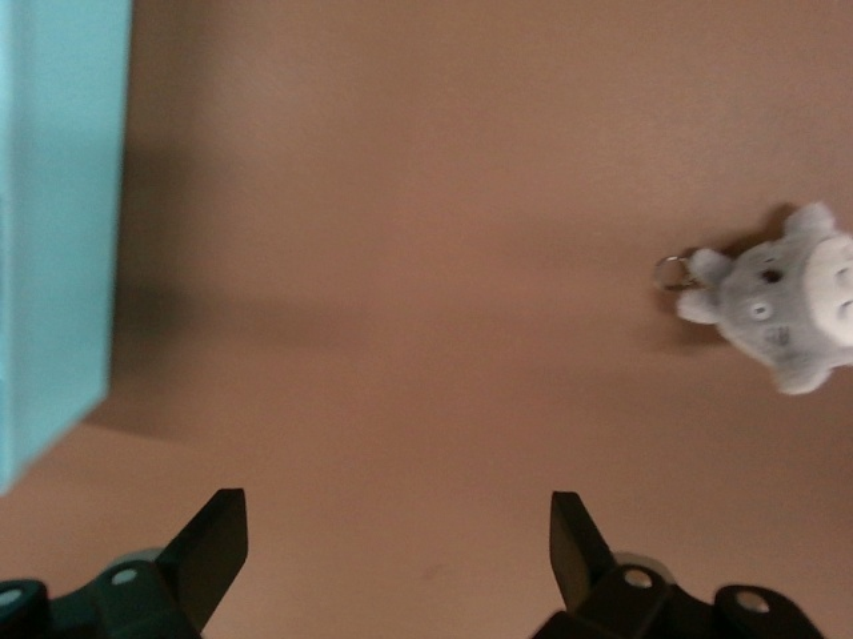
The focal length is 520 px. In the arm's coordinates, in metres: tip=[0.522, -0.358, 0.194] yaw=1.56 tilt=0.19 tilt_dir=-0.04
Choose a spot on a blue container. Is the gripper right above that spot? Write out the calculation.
Blue container: pixel (63, 47)
Where the gripper would land: (417, 335)
Error right in the image: about -0.166 m
Error up in the image: about 0.169 m
Image right, in the arm's axes = (cos(yaw), sin(yaw)) = (cos(1.56), sin(1.56)) = (0.011, 1.000)
Image up, in the arm's axes = (-sin(yaw), cos(yaw)) = (-1.000, 0.011)
Move = error right * image right + error up * image up = -0.166 * (0.011, 1.000) + 0.169 * (-1.000, 0.011) = (-0.171, -0.164) m
New position = tip + move = (0.522, -0.358) + (-0.171, -0.164) = (0.351, -0.522) m
Length of the move = sqrt((-0.171)^2 + (-0.164)^2) = 0.237 m
Lined up (within 0.02 m)? 0.237 >= 0.02, so no
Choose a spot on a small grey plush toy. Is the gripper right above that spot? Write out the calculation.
Small grey plush toy: pixel (777, 300)
Where the gripper would land: (417, 335)
Error right in the image: about 0.201 m
Error up in the image: about 0.038 m
Image right, in the arm's axes = (cos(yaw), sin(yaw)) = (cos(1.56), sin(1.56)) = (0.011, 1.000)
Image up, in the arm's axes = (-sin(yaw), cos(yaw)) = (-1.000, 0.011)
Move = error right * image right + error up * image up = 0.201 * (0.011, 1.000) + 0.038 * (-1.000, 0.011) = (-0.036, 0.201) m
New position = tip + move = (0.522, -0.358) + (-0.036, 0.201) = (0.486, -0.157) m
Length of the move = sqrt((-0.036)^2 + 0.201^2) = 0.204 m
Lined up (within 0.02 m)? 0.204 >= 0.02, so no
